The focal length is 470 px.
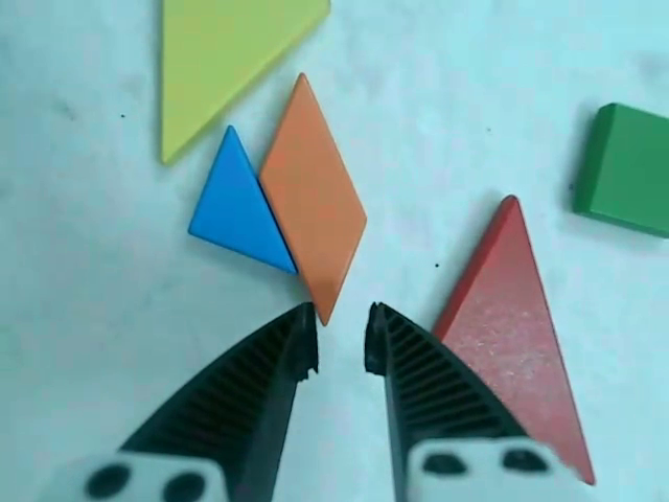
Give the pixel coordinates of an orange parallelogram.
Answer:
(312, 200)

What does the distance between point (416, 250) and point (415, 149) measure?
31 millimetres

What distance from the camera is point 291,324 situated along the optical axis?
115 millimetres

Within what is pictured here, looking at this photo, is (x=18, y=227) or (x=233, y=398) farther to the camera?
(x=18, y=227)

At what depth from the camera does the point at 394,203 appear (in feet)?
0.470

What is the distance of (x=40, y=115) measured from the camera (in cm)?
13.8

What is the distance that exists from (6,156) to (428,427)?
13.9cm

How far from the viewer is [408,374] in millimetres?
98

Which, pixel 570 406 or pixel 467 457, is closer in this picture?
pixel 467 457

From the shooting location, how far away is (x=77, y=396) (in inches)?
5.57

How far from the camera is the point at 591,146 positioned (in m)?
0.143

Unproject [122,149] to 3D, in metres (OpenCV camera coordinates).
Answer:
(-0.066, -0.030, 0.139)

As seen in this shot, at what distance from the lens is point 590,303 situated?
147 millimetres

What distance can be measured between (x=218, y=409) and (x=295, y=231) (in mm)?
60

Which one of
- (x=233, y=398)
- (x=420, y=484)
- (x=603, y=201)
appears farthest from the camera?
(x=603, y=201)

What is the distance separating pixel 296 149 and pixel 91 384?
0.093 meters

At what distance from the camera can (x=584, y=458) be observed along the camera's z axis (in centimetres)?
14.3

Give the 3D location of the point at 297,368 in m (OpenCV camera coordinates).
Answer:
(-0.012, 0.028, 0.115)

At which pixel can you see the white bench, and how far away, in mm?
(85, 294), 140 mm
